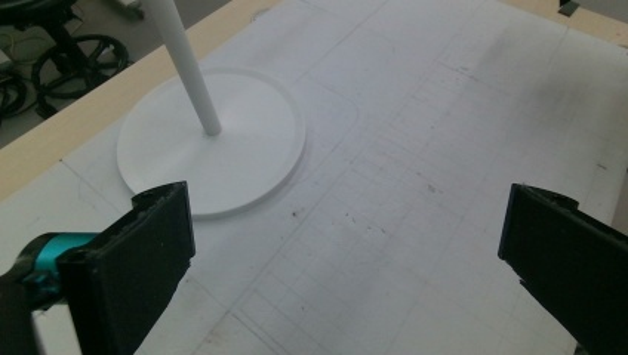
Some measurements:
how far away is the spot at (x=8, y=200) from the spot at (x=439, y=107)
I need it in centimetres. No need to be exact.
~48 centimetres

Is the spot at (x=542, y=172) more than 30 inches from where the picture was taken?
nope

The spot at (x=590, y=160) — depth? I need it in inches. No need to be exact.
~14 inches

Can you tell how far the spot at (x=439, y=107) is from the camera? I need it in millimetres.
~396 millimetres

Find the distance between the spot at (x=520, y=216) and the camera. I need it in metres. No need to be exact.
~0.09 metres

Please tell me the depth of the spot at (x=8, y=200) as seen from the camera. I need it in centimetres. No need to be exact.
~33 centimetres

